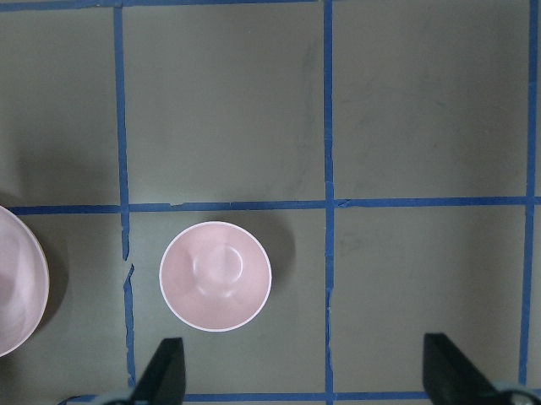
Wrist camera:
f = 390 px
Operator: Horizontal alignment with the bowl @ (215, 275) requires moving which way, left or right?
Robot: Left.
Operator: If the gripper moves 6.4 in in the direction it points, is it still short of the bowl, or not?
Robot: Yes.
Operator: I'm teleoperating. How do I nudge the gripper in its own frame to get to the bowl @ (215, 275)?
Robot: 3.2 in left, 2.3 in down and 11.8 in forward.
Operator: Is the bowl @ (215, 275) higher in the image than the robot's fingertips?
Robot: Yes.
